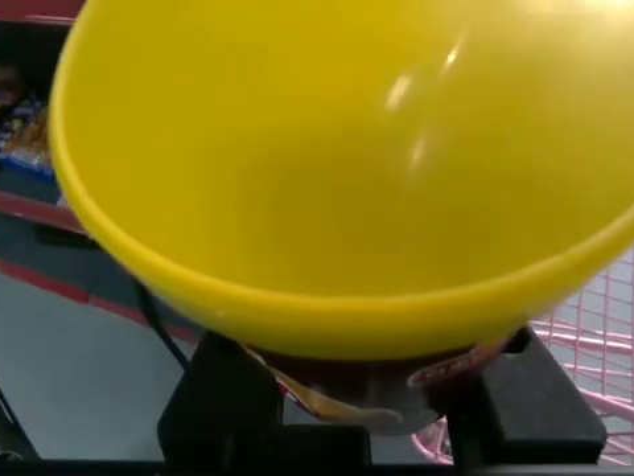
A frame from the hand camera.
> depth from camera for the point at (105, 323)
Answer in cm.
116.0 centimetres
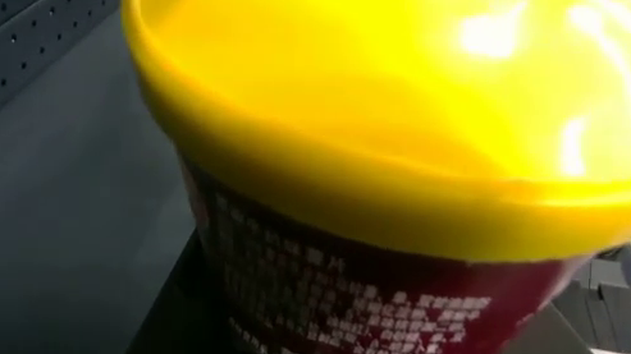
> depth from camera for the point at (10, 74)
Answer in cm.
32.9 centimetres
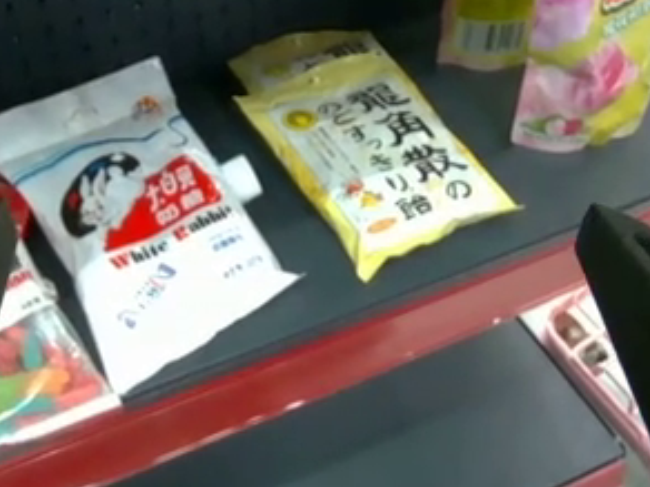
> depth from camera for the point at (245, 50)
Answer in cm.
64.4 centimetres
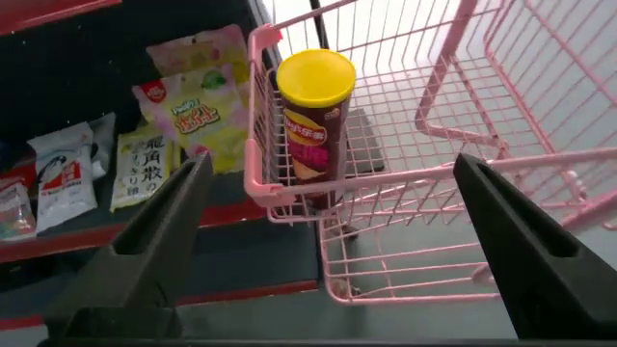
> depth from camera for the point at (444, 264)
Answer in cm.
95.5 centimetres
